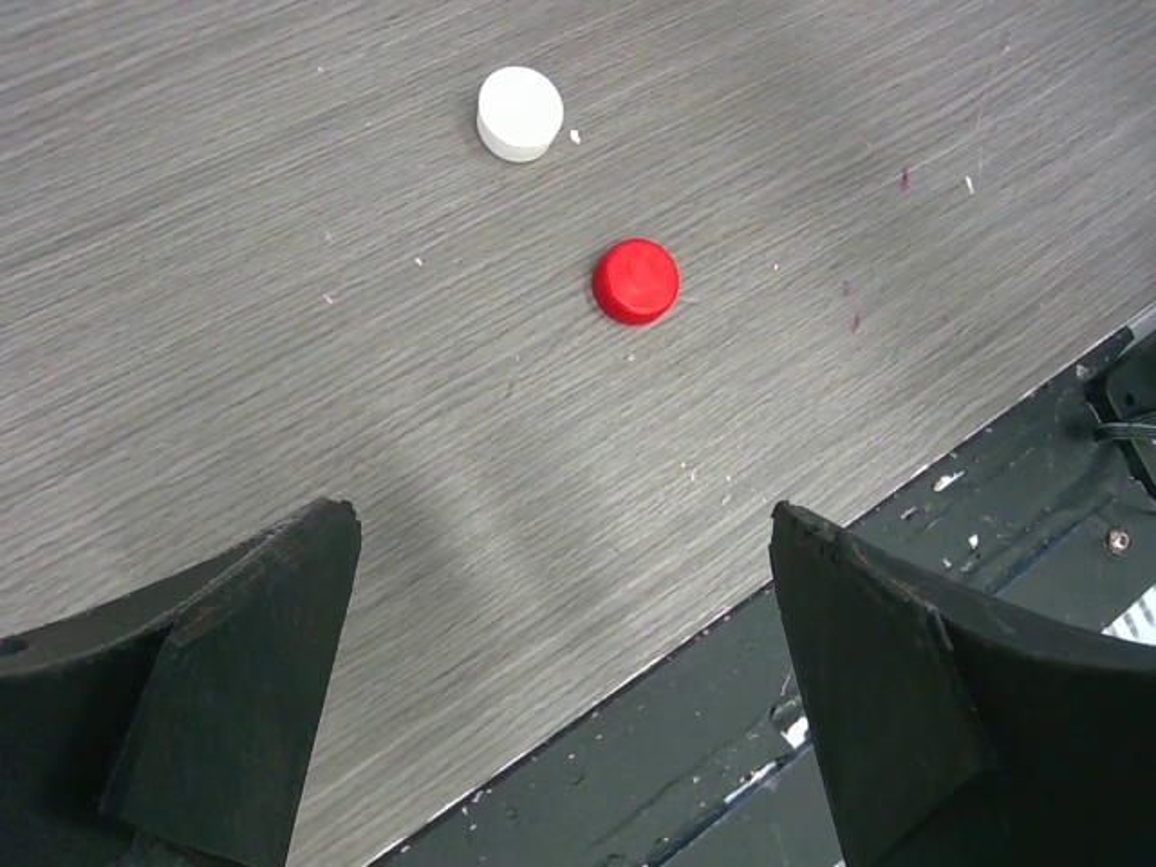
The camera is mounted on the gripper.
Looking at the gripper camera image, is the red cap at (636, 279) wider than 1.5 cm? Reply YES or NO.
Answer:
YES.
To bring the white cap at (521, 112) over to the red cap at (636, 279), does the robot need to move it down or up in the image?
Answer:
Down.
